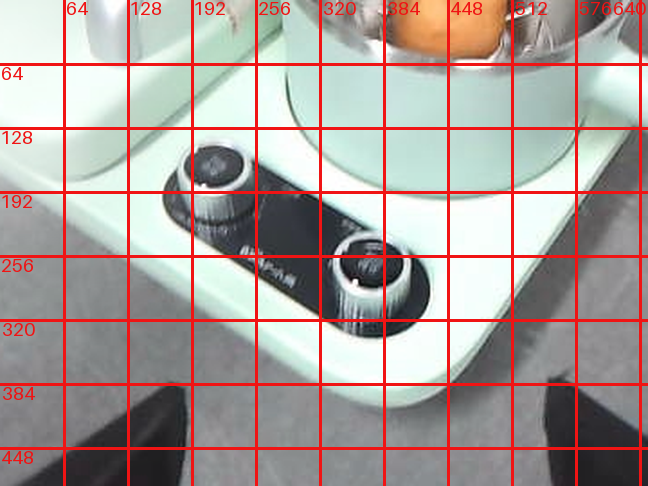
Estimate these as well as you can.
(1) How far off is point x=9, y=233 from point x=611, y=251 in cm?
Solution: 31.4 cm
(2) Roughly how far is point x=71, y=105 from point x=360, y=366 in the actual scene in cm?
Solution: 17.2 cm
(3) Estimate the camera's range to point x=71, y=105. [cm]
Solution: 36.3 cm
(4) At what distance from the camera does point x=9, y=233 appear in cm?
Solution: 43.0 cm
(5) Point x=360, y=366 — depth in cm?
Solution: 32.5 cm
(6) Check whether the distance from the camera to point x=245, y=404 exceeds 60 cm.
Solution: no
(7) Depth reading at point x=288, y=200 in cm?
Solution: 37.0 cm
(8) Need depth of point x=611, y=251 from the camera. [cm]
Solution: 42.2 cm
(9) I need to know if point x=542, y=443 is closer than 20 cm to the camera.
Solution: no
